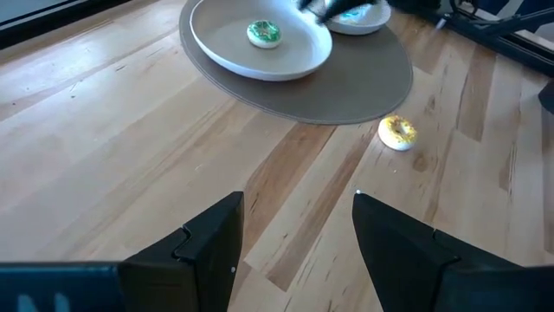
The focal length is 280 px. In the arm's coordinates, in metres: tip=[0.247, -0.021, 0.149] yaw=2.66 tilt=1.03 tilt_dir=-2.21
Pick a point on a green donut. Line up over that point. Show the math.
Green donut: at (264, 29)
Going straight down, the gripper lands at: (244, 296)
Offset right in the image: about -0.005 m (as if seen from straight overhead; perspective puts the point's pixel right of the landing spot)
Offset up in the image: about 0.340 m
Image right, in the arm's axes = (cos(yaw), sin(yaw)) = (cos(2.66), sin(2.66)) = (-0.886, 0.463)
Image up, in the arm's axes = (-sin(yaw), cos(yaw)) = (-0.463, -0.886)
Move = offset right * image right + offset up * image up = -0.005 * (-0.886, 0.463) + 0.340 * (-0.463, -0.886) = (-0.153, -0.304) m
Goal = tip + move = (0.247, -0.021) + (-0.153, -0.304) = (0.094, -0.325) m
Distance to move = sqrt((-0.153)^2 + (-0.304)^2) = 0.340 m
Already lined up (within 0.02 m)? 0.340 >= 0.02, so no
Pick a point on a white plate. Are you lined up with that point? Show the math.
White plate: at (222, 18)
Going straight down, the gripper lands at: (244, 296)
Offset right in the image: about -0.067 m
Offset up in the image: about 0.366 m
Image right, in the arm's axes = (cos(yaw), sin(yaw)) = (cos(2.66), sin(2.66)) = (-0.886, 0.463)
Image up, in the arm's axes = (-sin(yaw), cos(yaw)) = (-0.463, -0.886)
Move = offset right * image right + offset up * image up = -0.067 * (-0.886, 0.463) + 0.366 * (-0.463, -0.886) = (-0.110, -0.355) m
Goal = tip + move = (0.247, -0.021) + (-0.110, -0.355) = (0.137, -0.376) m
Distance to move = sqrt((-0.110)^2 + (-0.355)^2) = 0.372 m
Lined up (within 0.02 m)? 0.372 >= 0.02, so no
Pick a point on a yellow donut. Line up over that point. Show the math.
Yellow donut: at (396, 133)
Going straight down, the gripper lands at: (244, 296)
Offset right in the image: about 0.172 m
Offset up in the image: about 0.189 m
Image right, in the arm's axes = (cos(yaw), sin(yaw)) = (cos(2.66), sin(2.66)) = (-0.886, 0.463)
Image up, in the arm's axes = (-sin(yaw), cos(yaw)) = (-0.463, -0.886)
Move = offset right * image right + offset up * image up = 0.172 * (-0.886, 0.463) + 0.189 * (-0.463, -0.886) = (-0.240, -0.088) m
Goal = tip + move = (0.247, -0.021) + (-0.240, -0.088) = (0.007, -0.109) m
Distance to move = sqrt((-0.240)^2 + (-0.088)^2) = 0.256 m
Already lined up (within 0.02 m)? 0.256 >= 0.02, so no
